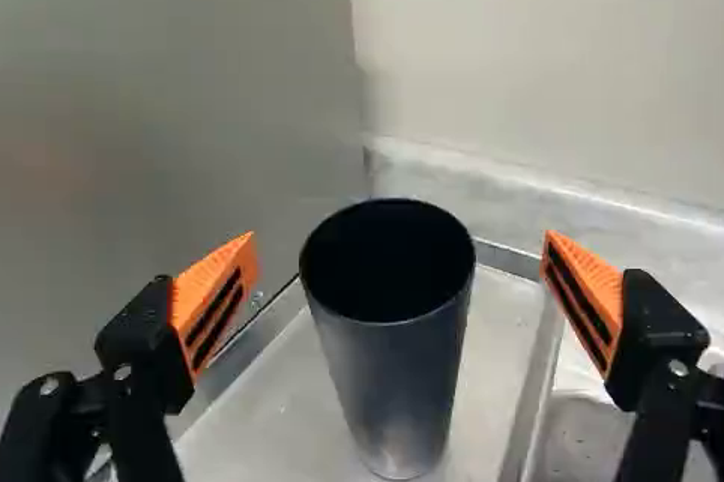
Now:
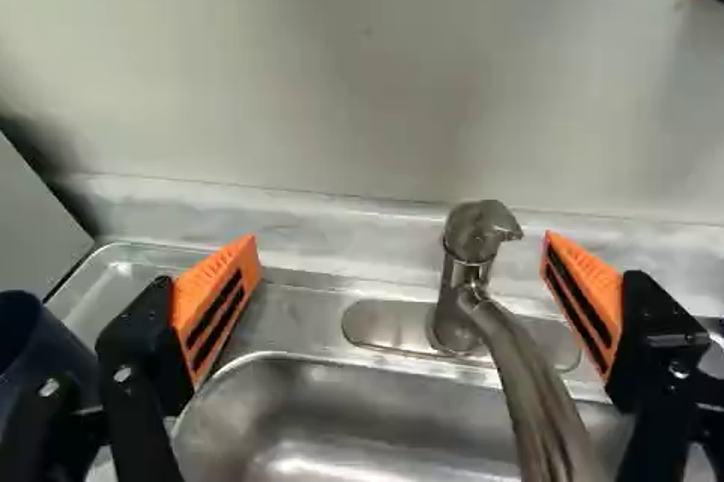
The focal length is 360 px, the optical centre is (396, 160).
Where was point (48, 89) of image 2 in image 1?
[387, 33]
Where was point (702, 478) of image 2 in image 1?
out of view
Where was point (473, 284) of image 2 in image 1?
out of view
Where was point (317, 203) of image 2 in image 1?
[671, 210]
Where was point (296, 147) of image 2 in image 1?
[674, 128]
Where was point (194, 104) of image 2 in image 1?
[557, 57]
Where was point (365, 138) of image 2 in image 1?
out of view
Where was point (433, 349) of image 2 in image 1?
out of view
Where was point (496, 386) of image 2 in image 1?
out of view
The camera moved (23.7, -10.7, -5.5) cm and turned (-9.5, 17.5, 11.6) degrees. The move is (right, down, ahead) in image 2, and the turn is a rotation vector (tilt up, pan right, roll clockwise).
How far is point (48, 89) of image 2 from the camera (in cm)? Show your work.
Match in image 1: (387, 33)
Lens distortion: small
Without the rotation = (387, 33) rotated by (9.5, -17.5, -11.6) degrees = (231, -34)
Shift in x = 231 − 48 = 183 px
Pixels from centre = 231 − 396 = -165 px
Depth = (focal length × move right − pixels from centre × move ahead) ÷ shift = (360 × 23.7 − (-165) × (-5.5)) ÷ 183 = (8532 − 907.5) ÷ 183 = 7624.5 ÷ 183 = 41.7 cm
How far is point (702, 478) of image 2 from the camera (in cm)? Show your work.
Match in image 1: out of view, so can't triangulate
Estimated depth ≈ 33.7 cm
